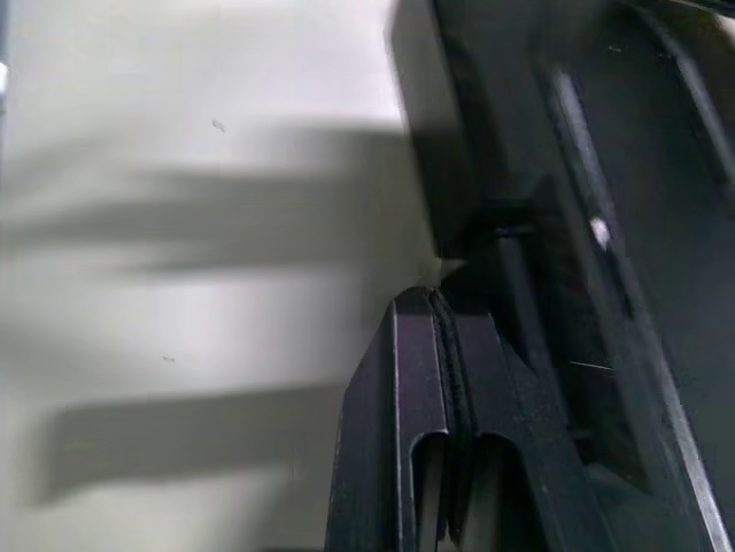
[request] Quick one: depth of the surface at (246,513)?
[reply] 0.085 metres
[request] Compute the depth of the surface at (563,296) in camera coordinates.
[reply] 0.075 metres
[request] How far into the scene is the surface at (477,45), counting from the camera?
[reply] 0.084 metres
[request] Camera distance of the surface at (201,359)?
[reply] 0.091 metres
